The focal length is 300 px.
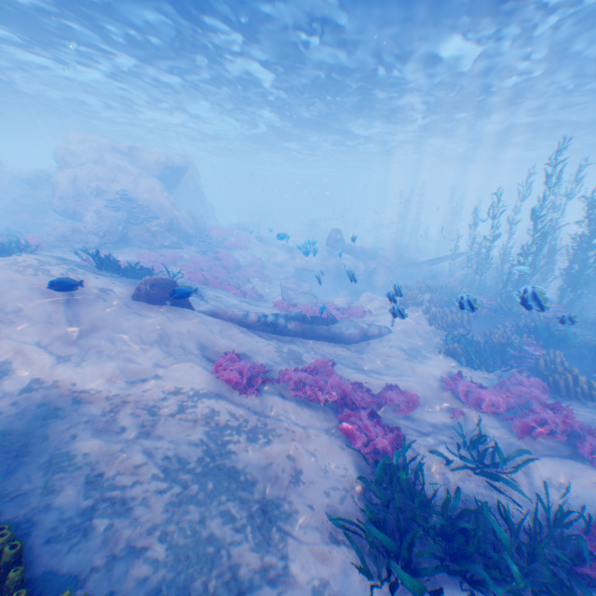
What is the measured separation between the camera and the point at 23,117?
34500 millimetres

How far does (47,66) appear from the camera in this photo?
19344mm

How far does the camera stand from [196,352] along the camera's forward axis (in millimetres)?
8227

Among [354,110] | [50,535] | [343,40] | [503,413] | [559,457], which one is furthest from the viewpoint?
[354,110]

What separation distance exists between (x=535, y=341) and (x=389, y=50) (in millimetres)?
14887

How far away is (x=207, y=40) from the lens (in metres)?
14.8

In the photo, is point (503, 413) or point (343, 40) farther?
point (343, 40)

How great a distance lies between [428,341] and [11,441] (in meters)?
13.7

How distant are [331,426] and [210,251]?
16.3 metres

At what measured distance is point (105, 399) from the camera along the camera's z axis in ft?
20.6

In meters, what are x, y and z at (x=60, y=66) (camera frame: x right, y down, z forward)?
(-15.33, -14.91, 19.20)

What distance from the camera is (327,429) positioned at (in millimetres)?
7238

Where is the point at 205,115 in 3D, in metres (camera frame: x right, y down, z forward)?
(-8.70, -17.18, 27.98)

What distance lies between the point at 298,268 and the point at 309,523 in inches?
884

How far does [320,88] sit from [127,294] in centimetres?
1859

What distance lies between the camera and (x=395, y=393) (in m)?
8.75

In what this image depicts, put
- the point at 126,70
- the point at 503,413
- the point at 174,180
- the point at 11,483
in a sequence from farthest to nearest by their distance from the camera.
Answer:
1. the point at 174,180
2. the point at 126,70
3. the point at 503,413
4. the point at 11,483

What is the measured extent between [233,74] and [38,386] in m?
19.9

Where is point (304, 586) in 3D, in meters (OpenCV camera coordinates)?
(0.10, 4.13, 4.27)

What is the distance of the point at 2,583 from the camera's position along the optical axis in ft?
11.3

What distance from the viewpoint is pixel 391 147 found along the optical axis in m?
36.4

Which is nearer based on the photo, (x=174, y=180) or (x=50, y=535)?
(x=50, y=535)

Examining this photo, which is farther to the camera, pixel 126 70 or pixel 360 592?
pixel 126 70
